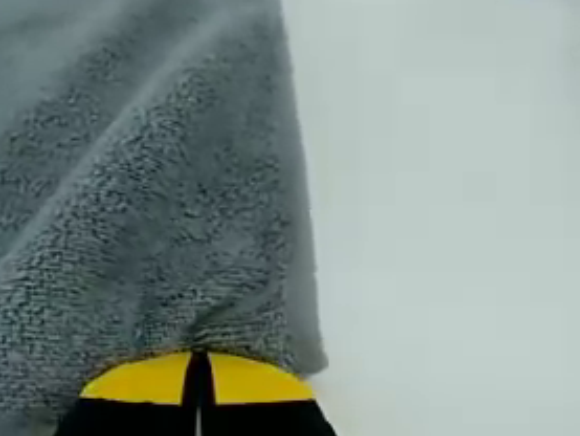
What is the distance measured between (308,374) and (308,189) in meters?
0.068

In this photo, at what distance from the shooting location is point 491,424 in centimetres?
14.0

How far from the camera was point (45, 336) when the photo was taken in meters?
0.098

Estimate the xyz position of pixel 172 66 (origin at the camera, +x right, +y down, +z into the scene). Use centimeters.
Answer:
(-4.1, -5.4, 14.7)

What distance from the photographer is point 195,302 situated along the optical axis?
0.383ft

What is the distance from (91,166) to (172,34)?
0.241 ft

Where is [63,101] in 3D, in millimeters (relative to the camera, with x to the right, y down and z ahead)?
(-76, -39, 132)

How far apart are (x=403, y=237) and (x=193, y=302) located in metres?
0.087

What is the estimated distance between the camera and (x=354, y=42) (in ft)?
0.726

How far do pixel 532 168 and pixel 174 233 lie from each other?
0.623ft

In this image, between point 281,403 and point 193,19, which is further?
point 193,19

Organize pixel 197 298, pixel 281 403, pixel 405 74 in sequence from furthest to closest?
pixel 405 74, pixel 197 298, pixel 281 403

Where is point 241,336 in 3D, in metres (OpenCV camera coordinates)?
(-0.012, 0.032, 0.118)

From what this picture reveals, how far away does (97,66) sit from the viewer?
143mm

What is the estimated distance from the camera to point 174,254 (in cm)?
12.0

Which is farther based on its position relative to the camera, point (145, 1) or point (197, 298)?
point (145, 1)

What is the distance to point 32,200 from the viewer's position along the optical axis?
116 mm

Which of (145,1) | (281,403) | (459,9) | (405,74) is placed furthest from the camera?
(459,9)

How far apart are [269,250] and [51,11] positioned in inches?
5.49

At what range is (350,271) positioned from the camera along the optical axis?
15.5 cm

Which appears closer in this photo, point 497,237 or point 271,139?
point 271,139

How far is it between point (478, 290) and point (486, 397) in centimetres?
4.2

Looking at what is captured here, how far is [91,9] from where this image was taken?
160 mm
